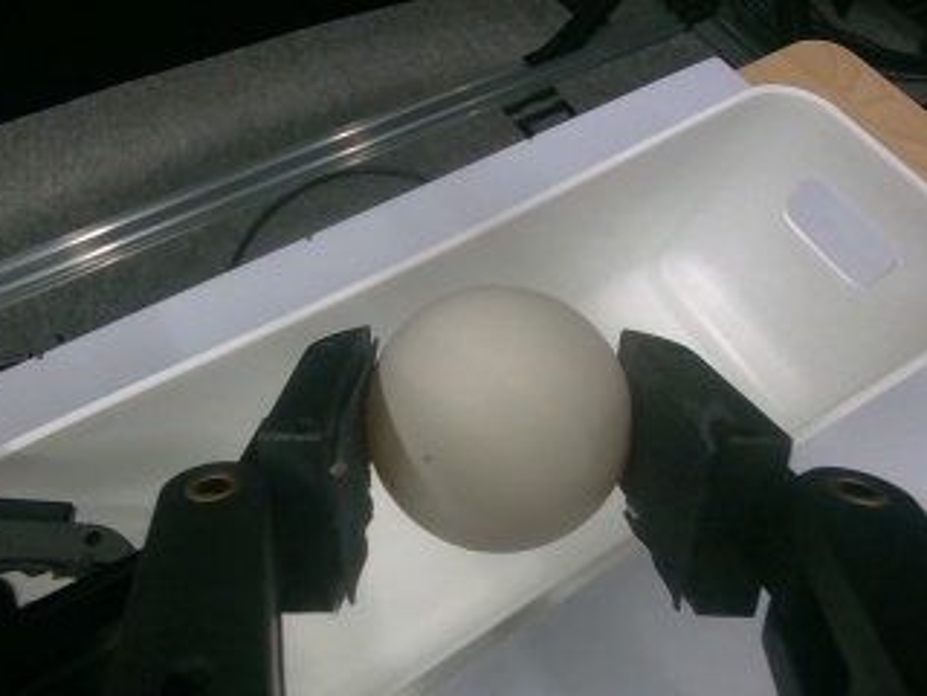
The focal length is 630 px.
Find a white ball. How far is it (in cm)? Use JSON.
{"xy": [493, 416], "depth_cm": 8.1}
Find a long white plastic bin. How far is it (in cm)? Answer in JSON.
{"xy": [743, 160], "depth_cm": 22.8}
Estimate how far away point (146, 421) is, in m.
0.17
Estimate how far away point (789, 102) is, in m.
0.20
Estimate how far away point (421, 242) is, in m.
0.29
